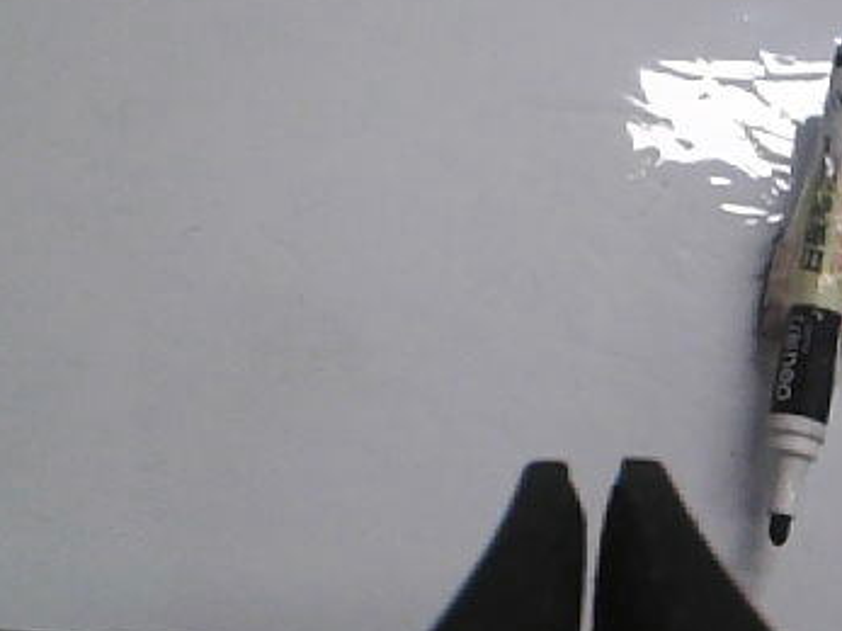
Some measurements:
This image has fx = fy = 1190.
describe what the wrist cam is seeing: An uncapped black-tipped marker lies along the right side of a glossy pale grey surface, with two dark gripper fingers at the bottom of the view.
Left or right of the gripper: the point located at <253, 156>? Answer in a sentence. The point located at <253, 156> is positioned to the gripper's left.
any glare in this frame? Yes, bright glare at the upper right.
